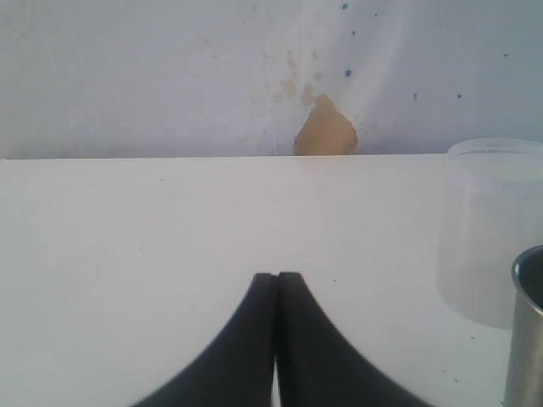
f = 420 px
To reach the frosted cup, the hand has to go right.
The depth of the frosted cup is 0.327 metres.
